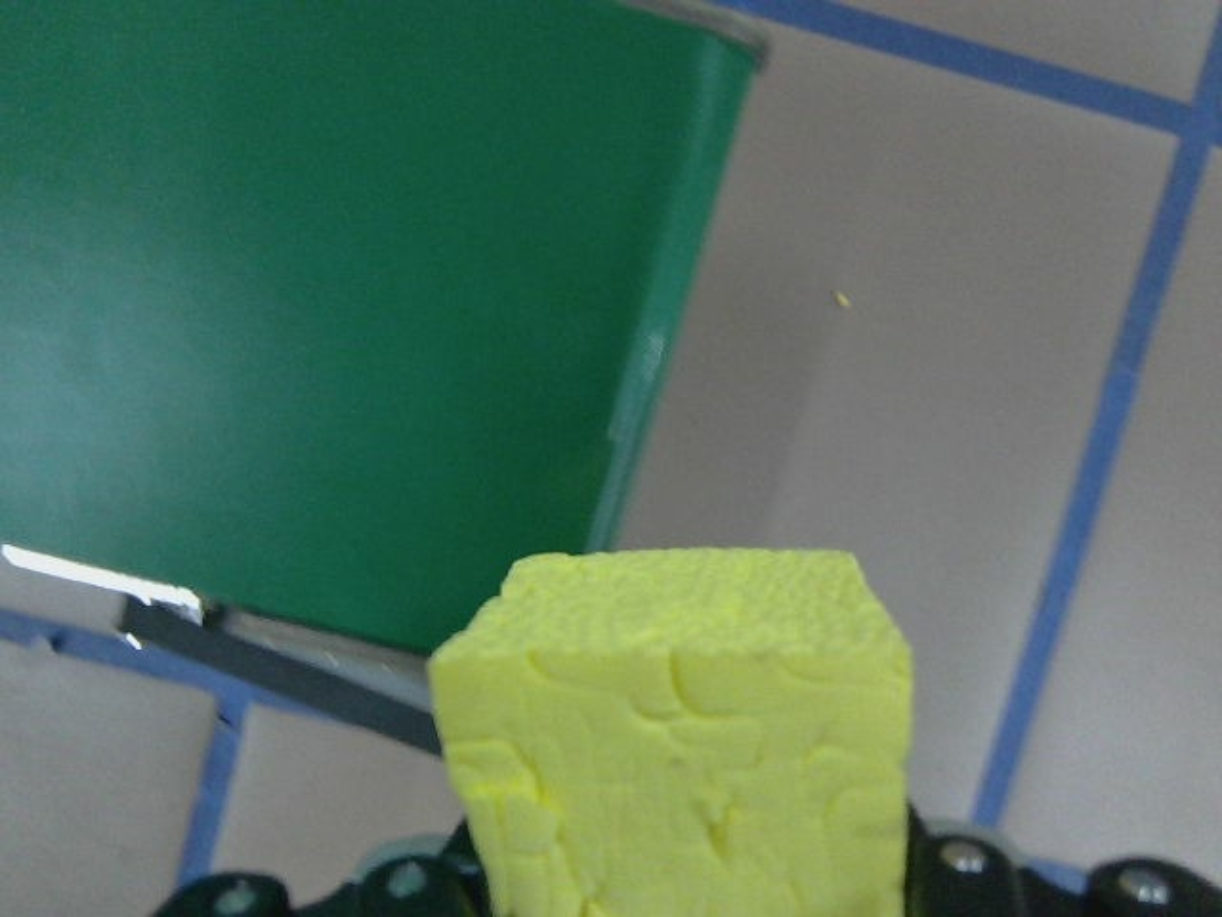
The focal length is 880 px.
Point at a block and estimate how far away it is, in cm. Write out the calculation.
Pixel: (678, 717)
Edges: (440, 732), (911, 732)
Span in the image = 911 − 440 = 471 px
Physical span ≈ 5.6 cm
Distance from the camera = focal length × physical span ÷ span in the image = 880 × 5.6 ÷ 471 = 10.5 cm
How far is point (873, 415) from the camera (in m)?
0.267
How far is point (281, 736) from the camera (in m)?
0.274
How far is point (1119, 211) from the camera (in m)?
0.261
